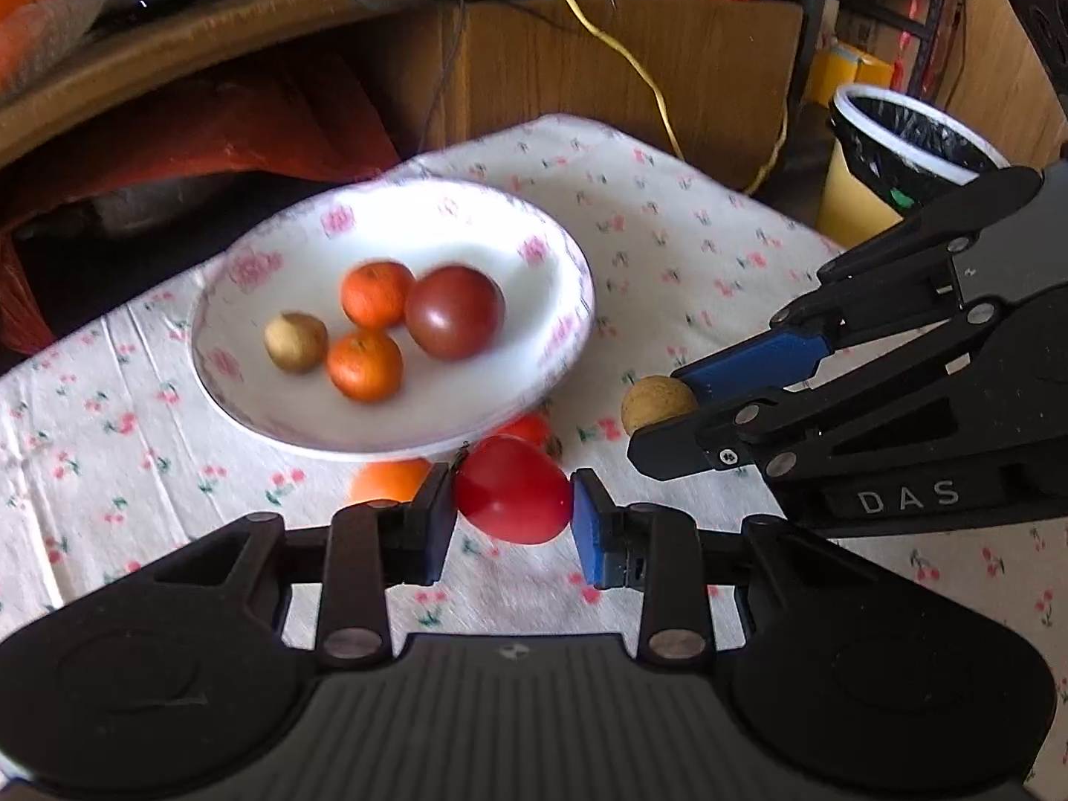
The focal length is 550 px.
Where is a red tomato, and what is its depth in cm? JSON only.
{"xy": [513, 489], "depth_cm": 14.1}
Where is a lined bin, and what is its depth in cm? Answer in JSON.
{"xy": [904, 147], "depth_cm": 44.5}
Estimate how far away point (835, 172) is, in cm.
57.8
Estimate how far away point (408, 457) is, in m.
0.179
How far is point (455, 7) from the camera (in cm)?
33.1
